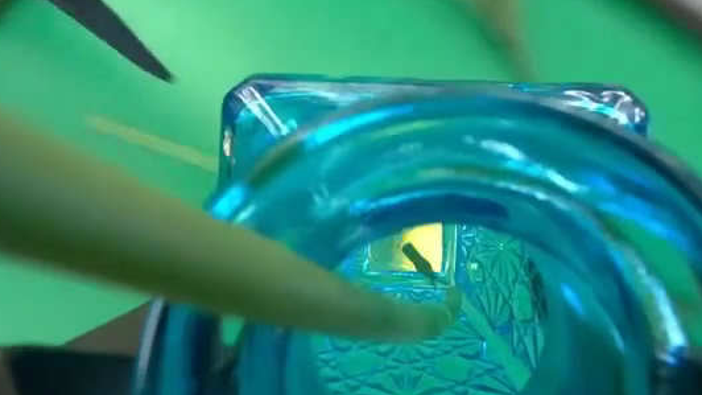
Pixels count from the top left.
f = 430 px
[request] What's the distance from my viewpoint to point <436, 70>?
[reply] 37cm
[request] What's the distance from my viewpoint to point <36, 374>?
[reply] 4cm
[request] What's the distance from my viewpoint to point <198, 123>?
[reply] 38cm
